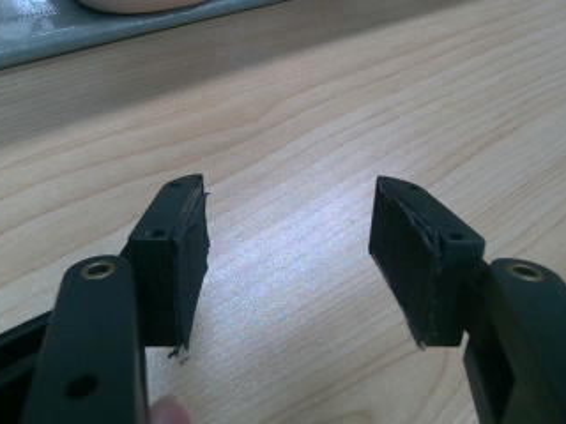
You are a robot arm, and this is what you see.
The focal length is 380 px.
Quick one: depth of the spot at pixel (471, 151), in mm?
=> 198 mm.
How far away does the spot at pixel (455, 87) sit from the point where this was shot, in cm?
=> 22.4 cm.
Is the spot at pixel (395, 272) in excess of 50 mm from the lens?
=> Yep.
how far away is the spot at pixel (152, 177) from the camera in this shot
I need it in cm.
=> 15.1 cm.
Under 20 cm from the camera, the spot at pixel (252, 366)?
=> Yep.
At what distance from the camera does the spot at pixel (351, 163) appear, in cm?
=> 17.7 cm.
